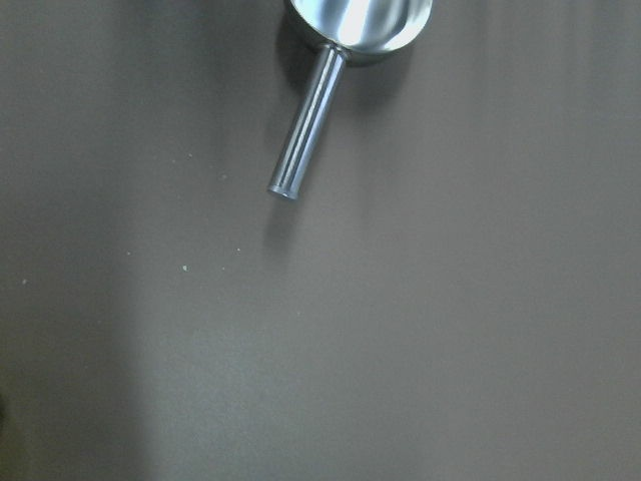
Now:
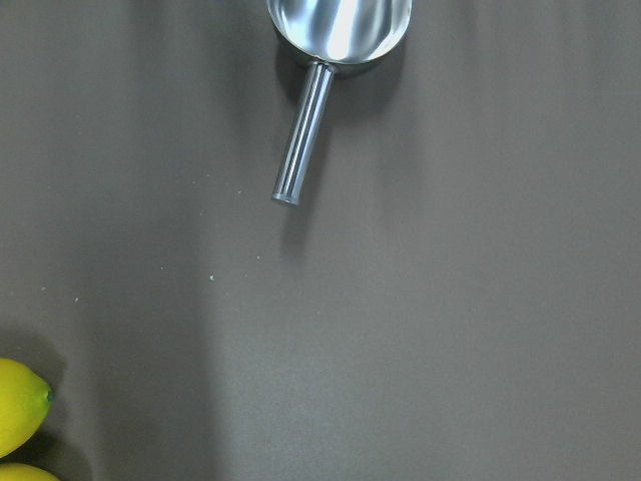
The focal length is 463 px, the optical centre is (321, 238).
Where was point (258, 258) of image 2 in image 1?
[239, 250]
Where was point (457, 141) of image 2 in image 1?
[455, 148]
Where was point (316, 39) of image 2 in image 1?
[329, 21]
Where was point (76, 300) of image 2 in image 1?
[23, 282]
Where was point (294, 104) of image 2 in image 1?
[296, 88]
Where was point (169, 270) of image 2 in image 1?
[137, 256]
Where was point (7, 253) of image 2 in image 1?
out of view
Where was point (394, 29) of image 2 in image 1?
[411, 21]
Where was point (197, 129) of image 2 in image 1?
[183, 102]
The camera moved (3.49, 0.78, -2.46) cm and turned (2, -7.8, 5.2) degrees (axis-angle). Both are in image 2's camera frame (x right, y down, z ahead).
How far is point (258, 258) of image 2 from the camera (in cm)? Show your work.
Match in image 1: (239, 250)
Lens distortion: small
Corrected for the turn = (239, 250) rotated by (-2, 7.8, -5.2) degrees = (305, 270)
Shift in x = 305 - 258 = 47 px
Pixels from centre = 305 - 321 = -16 px
Depth = (focal length * move right - pixels from centre * move ahead) / shift = (463 * 3.49 - (-16) * (-2.46)) / 47 = (1615.87 - 39.36) / 47 = 1576.51 / 47 = 33.5 cm
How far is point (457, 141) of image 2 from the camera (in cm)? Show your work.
Match in image 1: (455, 148)
Lens distortion: small
Corrected for the turn = (455, 148) rotated by (-2, 7.8, -5.2) degrees = (517, 145)
Shift in x = 517 - 457 = 60 px
Pixels from centre = 517 - 321 = 196 px
Depth = (focal length * move right - pixels from centre * move ahead) / shift = (463 * 3.49 - 196 * (-2.46)) / 60 = (1615.87 - (-482.16)) / 60 = 2098.03 / 60 = 35.0 cm
